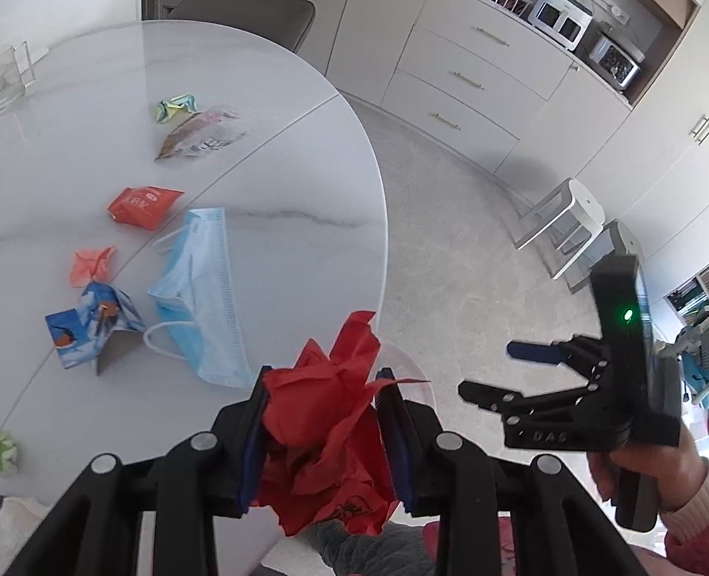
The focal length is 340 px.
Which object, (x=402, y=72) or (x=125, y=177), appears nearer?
(x=125, y=177)

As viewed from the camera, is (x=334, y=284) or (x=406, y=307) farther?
(x=406, y=307)

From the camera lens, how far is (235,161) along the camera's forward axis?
35.8 cm

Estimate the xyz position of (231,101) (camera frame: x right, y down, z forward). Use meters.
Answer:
(-0.173, -0.276, 0.415)

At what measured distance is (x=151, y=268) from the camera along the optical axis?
26.7 cm

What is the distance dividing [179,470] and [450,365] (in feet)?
3.99

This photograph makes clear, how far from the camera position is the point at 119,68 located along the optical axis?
0.41m

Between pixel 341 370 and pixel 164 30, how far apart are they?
87.1 cm

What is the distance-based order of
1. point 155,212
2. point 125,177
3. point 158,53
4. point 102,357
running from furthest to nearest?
point 158,53
point 125,177
point 155,212
point 102,357

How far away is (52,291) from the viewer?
0.22m

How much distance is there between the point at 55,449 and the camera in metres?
0.16

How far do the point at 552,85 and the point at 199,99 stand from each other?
5.577 feet

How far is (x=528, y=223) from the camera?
1.79m

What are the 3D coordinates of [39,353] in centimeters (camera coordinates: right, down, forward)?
(-27.4, 5.5, 19.3)

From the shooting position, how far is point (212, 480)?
6.3 centimetres

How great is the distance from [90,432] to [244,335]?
15.8 cm

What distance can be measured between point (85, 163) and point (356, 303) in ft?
1.22

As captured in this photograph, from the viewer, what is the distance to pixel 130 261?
26.3 centimetres

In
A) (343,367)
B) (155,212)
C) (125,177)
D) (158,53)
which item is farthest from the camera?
(158,53)

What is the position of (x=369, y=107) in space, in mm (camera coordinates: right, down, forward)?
(110, -1127, 1895)

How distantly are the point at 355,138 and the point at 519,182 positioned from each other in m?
1.74

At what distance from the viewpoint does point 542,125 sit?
4.810 feet

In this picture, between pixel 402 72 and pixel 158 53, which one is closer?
pixel 158 53
